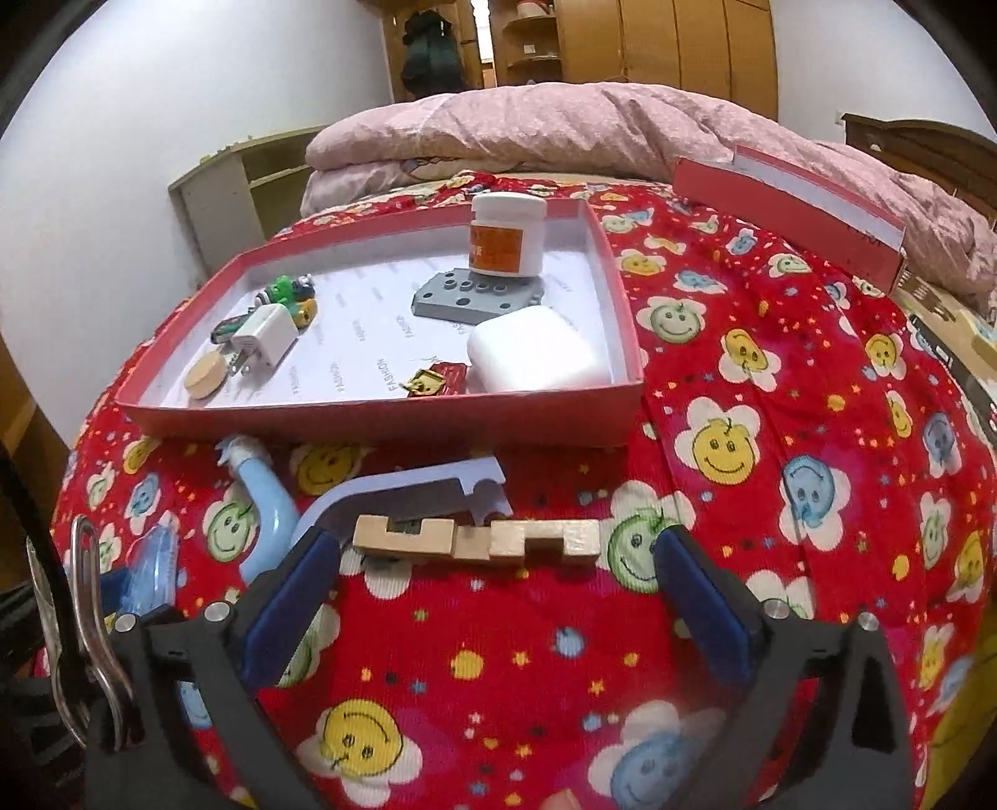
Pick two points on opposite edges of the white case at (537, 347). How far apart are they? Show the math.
True span ≈ 4.8 cm
Endpoints: (467, 353), (590, 344)
Span in the image = sqrt((590 - 467)^2 + (353 - 344)^2) = 123 px
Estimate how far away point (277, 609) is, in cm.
7.0
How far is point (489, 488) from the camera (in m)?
0.113
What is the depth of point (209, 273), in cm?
113.6
